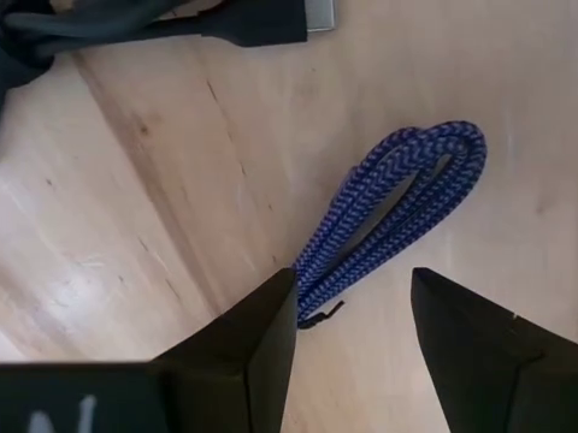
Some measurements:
tool tip to the silver connector, in tool frame
left 1.1 centimetres, up 6.8 centimetres and forward 1.1 centimetres
